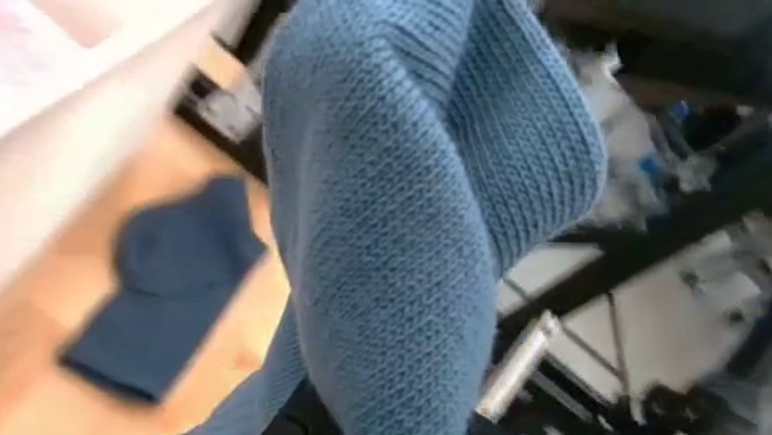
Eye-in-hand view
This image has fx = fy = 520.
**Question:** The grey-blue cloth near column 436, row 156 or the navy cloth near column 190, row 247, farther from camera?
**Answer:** It would be the navy cloth.

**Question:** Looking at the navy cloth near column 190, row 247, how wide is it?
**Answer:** My estimate is 10.3 cm.

